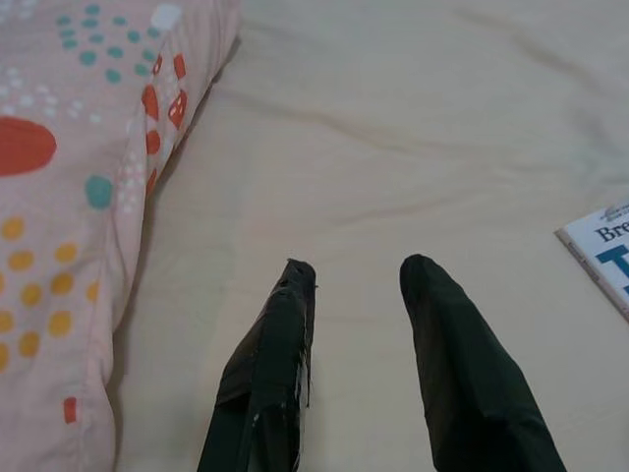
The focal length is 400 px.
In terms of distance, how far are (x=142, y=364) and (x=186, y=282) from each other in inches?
2.97

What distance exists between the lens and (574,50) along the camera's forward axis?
1.605 ft

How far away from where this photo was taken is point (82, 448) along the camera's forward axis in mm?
252

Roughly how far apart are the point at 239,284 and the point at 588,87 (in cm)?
44.3

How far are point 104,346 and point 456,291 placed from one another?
0.883ft

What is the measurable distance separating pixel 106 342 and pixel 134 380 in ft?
0.167

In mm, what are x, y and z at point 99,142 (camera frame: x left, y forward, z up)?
(179, 319, 79)

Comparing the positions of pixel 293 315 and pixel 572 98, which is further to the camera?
pixel 572 98

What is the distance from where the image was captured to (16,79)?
308 millimetres

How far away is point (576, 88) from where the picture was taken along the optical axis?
1.473ft

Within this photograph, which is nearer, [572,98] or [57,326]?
[57,326]

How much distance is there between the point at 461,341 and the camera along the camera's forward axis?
7.1 cm

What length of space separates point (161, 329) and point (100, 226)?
0.321ft

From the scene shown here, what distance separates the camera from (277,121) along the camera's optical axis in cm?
46.4

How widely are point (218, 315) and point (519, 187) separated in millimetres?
302

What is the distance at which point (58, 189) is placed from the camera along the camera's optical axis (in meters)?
0.285

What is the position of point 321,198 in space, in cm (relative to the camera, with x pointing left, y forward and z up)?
(-0.2, 39.5, 4.0)

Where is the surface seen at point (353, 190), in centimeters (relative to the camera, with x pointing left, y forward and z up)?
(-3.3, 39.7, 4.8)

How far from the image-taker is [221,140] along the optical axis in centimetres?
45.4

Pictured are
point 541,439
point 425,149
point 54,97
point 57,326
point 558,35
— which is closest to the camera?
point 541,439

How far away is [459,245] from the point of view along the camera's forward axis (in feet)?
1.152

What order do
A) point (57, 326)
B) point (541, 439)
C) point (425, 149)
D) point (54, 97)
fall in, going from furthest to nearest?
point (425, 149)
point (54, 97)
point (57, 326)
point (541, 439)
